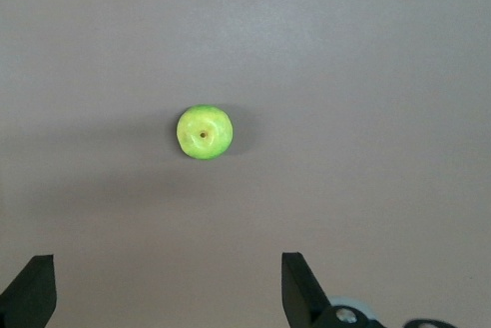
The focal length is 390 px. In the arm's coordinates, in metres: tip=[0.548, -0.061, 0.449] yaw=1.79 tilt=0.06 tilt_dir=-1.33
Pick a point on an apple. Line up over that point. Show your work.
Apple: pixel (204, 129)
Where the gripper would land: (199, 130)
Error right in the image ~ 0.007 m
Error up in the image ~ 0.002 m
Image right, in the arm's axes = (cos(yaw), sin(yaw)) = (cos(1.79), sin(1.79)) = (-0.217, 0.976)
Image up, in the arm's axes = (-sin(yaw), cos(yaw)) = (-0.976, -0.217)
Move = error right * image right + error up * image up = 0.007 * (-0.217, 0.976) + 0.002 * (-0.976, -0.217) = (-0.003, 0.006) m
Goal = tip + move = (0.548, -0.061) + (-0.003, 0.006) = (0.545, -0.055) m
Length of the move = sqrt((-0.003)**2 + 0.006**2) = 0.007 m
Already lined up (within 0.02 m)? 0.007 < 0.02, so yes
